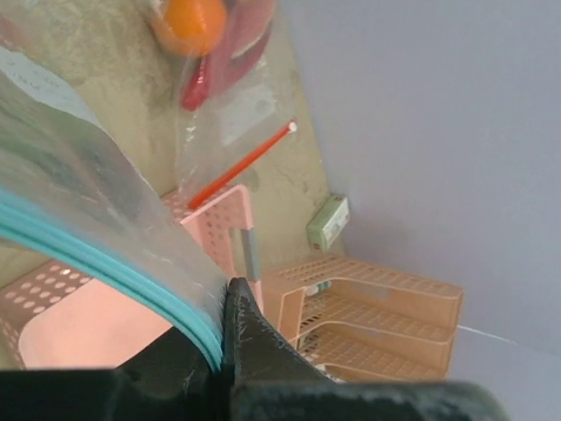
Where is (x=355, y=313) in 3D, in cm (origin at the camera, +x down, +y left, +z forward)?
(19.4, -14.1, 87.3)

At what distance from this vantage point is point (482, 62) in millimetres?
605

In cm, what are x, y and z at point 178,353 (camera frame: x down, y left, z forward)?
(2.7, 1.9, 8.5)

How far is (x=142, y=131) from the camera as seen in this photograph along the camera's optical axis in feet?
1.641

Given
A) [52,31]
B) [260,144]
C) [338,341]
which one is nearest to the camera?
[52,31]

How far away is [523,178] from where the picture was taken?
70.2 cm

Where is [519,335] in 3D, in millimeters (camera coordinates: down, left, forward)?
(264, -502, 986)

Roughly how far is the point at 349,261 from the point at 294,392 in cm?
88.8

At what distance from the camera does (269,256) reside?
78.0 cm

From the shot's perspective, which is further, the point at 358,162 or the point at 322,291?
the point at 322,291

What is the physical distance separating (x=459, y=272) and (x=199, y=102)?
0.658 metres

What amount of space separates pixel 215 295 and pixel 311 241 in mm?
770

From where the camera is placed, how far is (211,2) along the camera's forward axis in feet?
1.490

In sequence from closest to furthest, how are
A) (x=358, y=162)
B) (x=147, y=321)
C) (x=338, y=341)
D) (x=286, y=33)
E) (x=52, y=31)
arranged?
(x=52, y=31) → (x=147, y=321) → (x=286, y=33) → (x=358, y=162) → (x=338, y=341)

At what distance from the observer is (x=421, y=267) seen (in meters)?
0.977

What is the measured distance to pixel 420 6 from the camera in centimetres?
59.0

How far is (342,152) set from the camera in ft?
2.762

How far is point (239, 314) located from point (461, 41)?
1.965ft

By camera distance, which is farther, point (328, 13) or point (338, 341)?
point (338, 341)

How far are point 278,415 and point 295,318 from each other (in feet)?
2.302

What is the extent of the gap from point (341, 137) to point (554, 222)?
14.29 inches

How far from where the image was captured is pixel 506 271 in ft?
2.833

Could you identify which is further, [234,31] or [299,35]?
[299,35]
